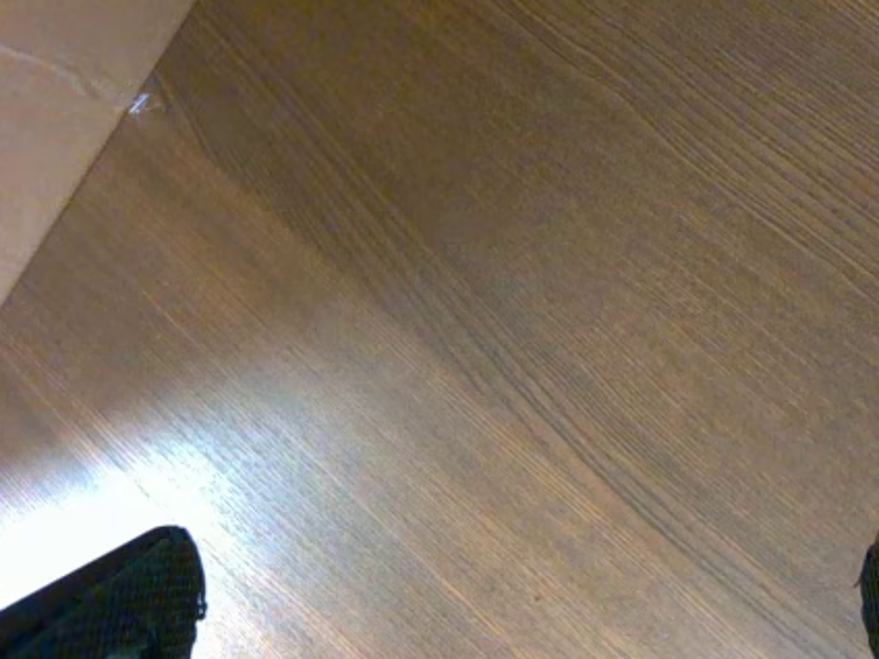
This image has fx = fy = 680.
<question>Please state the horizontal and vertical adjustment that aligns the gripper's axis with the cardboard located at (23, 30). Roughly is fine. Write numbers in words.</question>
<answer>Left eleven inches; up two inches</answer>
